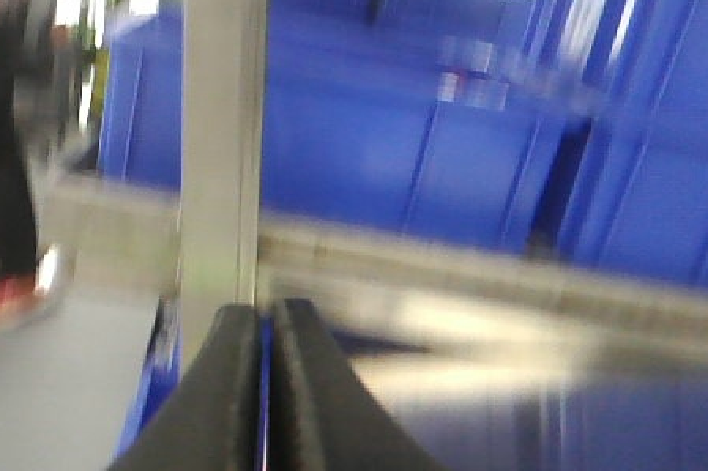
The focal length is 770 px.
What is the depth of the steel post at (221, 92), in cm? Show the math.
Actual size ≈ 6.4 cm
Opposite edges: (181, 92), (263, 94)
Size in the image = √((263 − 181)² + (94 − 92)²) = 82 px
Depth = focal length × actual size / size in the image = 770 × 6.4 / 82 = 60.1 cm
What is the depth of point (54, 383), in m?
2.093
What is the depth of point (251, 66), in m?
0.603
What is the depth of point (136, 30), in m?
0.739
